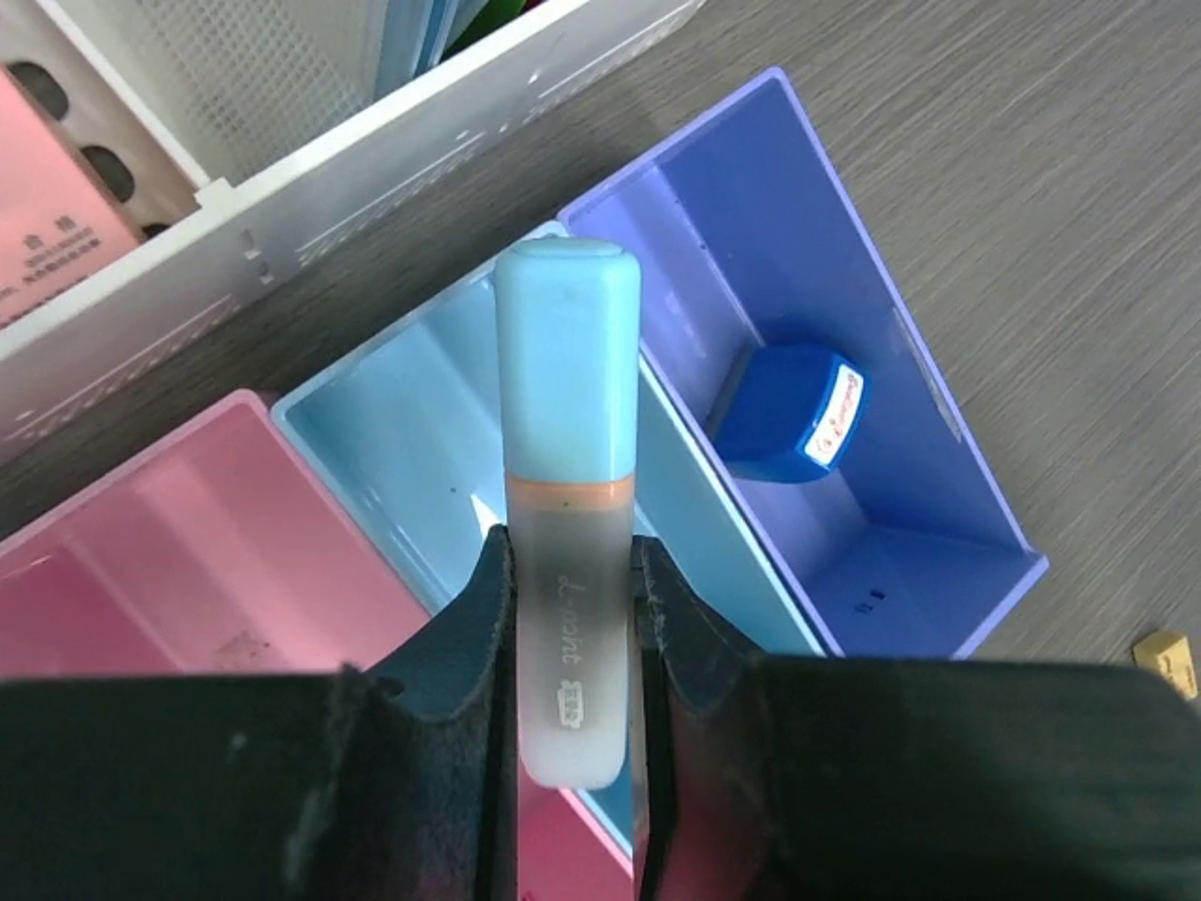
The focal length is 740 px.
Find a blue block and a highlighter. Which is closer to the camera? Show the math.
Blue block: pixel (792, 412), depth ≈ 22.2 cm
Highlighter: pixel (567, 376), depth ≈ 12.3 cm
Compare the depths: 12.3 < 22.2
Answer: highlighter
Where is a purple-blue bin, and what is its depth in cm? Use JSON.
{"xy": [751, 209], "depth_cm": 22.5}
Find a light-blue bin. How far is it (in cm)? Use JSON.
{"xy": [404, 442], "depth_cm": 22.8}
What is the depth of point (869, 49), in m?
0.276
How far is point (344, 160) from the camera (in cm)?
14.3
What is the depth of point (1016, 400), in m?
0.314
